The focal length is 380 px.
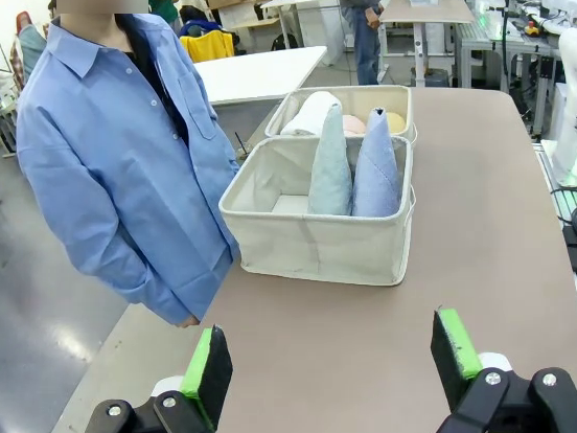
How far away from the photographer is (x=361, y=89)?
0.82 m

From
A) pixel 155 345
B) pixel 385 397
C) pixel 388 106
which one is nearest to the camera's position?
pixel 385 397

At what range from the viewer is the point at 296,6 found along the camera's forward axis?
3.57 m

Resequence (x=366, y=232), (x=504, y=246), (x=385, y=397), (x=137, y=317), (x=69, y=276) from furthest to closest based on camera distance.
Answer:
(x=69, y=276) → (x=137, y=317) → (x=504, y=246) → (x=366, y=232) → (x=385, y=397)

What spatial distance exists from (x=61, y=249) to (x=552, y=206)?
275.5 cm

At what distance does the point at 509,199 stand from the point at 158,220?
640mm

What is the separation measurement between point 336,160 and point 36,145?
449 mm

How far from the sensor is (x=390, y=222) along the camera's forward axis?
0.48m

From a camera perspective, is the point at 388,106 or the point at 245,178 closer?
the point at 245,178

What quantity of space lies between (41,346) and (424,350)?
2.06 m

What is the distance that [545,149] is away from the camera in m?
0.98

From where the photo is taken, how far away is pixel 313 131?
2.295 ft

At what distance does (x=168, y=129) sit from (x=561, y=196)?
95.7 cm

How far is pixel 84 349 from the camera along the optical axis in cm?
166.4

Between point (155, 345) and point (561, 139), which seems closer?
point (561, 139)

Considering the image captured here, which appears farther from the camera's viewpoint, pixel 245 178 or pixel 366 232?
pixel 245 178

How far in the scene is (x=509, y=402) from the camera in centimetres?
7.9

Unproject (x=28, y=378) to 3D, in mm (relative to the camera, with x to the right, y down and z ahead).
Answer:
(-1385, 856, 1551)

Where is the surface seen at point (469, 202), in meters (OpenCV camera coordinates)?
(0.348, -0.028, 0.671)

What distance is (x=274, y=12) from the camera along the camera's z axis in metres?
3.77

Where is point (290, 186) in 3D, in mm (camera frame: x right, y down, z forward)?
(3, -61, 770)

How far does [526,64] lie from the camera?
6.803 feet

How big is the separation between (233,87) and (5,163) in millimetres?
4330
